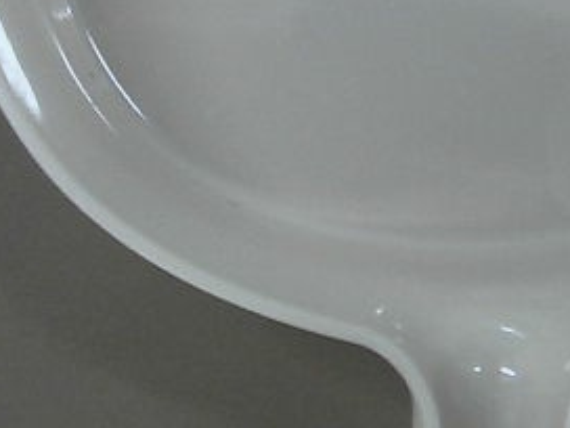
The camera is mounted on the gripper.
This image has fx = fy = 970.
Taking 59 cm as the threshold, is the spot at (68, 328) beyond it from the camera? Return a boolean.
False
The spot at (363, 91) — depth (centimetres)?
24.3
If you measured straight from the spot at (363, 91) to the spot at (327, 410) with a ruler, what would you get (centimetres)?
8.2
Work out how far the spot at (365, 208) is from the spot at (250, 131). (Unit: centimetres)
3.5
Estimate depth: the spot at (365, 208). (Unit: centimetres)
24.5
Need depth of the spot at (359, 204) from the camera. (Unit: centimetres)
24.5
